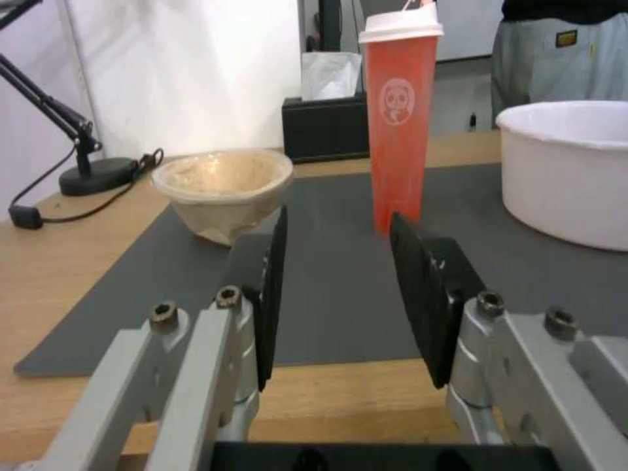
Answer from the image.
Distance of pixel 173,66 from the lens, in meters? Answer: 0.777 meters.
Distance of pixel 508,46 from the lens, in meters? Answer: 1.076 meters.
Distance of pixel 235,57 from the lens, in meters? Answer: 0.768 meters.
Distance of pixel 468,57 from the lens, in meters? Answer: 2.474 meters.
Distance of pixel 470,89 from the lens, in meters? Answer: 2.664 meters.
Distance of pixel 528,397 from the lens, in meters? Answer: 0.063 meters.
